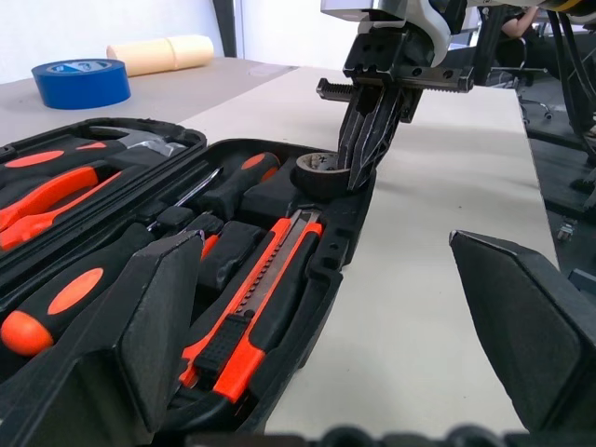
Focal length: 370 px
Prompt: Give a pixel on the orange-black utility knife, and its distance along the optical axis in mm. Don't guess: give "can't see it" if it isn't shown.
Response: (264, 297), 172 mm

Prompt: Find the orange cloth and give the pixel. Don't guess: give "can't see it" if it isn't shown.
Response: can't see it

